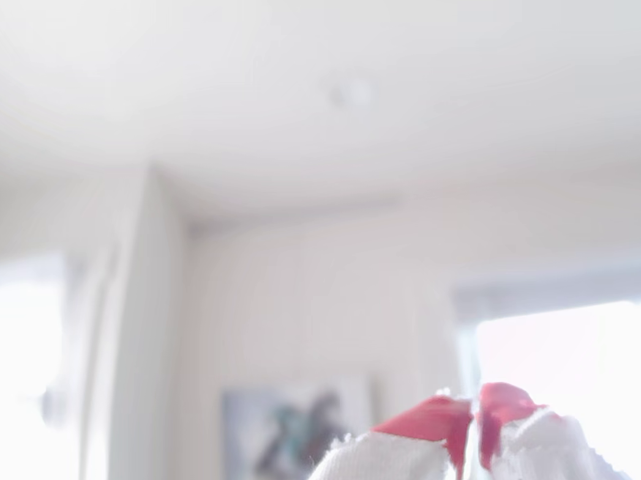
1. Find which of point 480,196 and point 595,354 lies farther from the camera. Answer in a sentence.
Point 480,196 is farther.
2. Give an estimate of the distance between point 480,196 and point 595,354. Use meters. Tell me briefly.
Best guess: 0.47 metres.
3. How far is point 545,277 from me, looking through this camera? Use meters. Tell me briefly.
Somewhere near 1.52 metres.
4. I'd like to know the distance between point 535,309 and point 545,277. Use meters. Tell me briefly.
Best guess: 0.07 metres.
